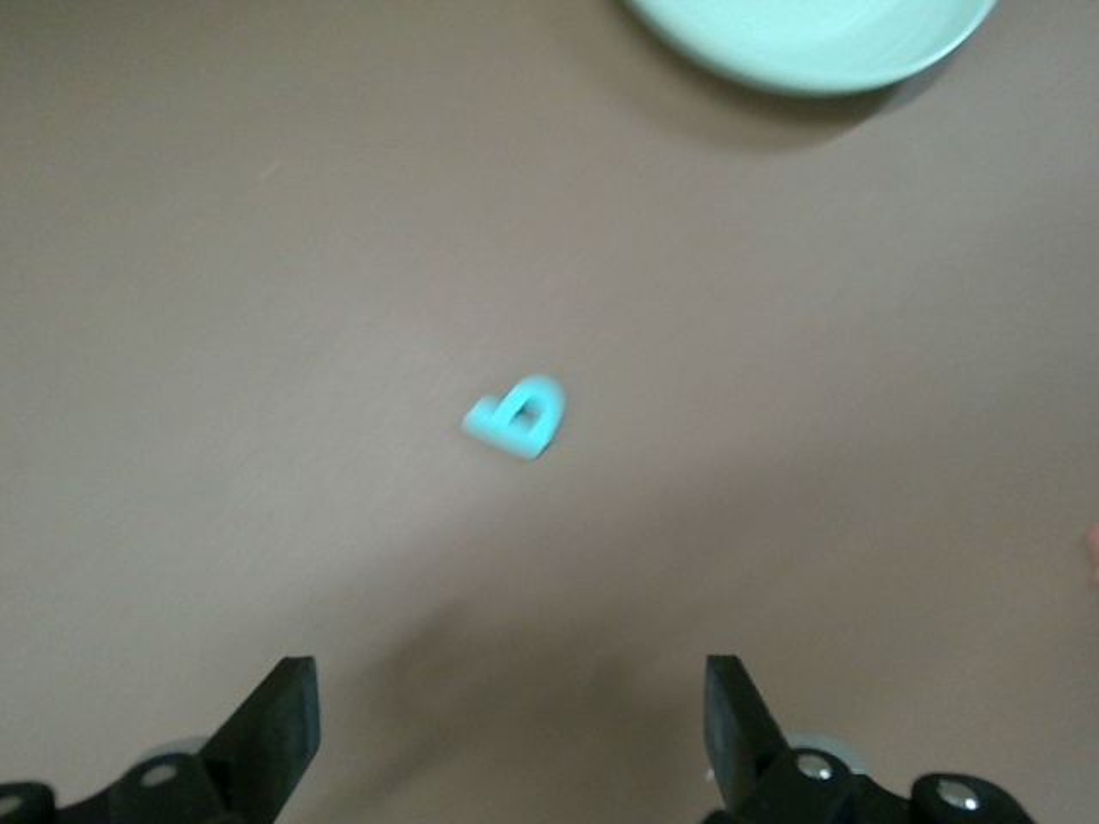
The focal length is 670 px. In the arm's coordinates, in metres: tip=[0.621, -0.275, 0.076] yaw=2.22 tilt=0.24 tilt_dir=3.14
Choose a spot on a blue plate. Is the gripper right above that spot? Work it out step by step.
Blue plate: pixel (792, 47)
Where the gripper would land: (494, 608)
Gap right in the picture ~ 0.134 m
Gap up in the picture ~ 0.239 m
Picture right, in the arm's axes = (cos(yaw), sin(yaw)) = (cos(2.22), sin(2.22)) = (-0.605, 0.797)
Picture up, in the arm's axes = (-sin(yaw), cos(yaw)) = (-0.797, -0.605)
Move = gap right * picture right + gap up * picture up = 0.134 * (-0.605, 0.797) + 0.239 * (-0.797, -0.605) = (-0.272, -0.038) m
Goal = tip + move = (0.621, -0.275) + (-0.272, -0.038) = (0.349, -0.313) m
Length of the move = sqrt((-0.272)**2 + (-0.038)**2) = 0.275 m
Lined up (within 0.02 m)? 0.275 >= 0.02, so no
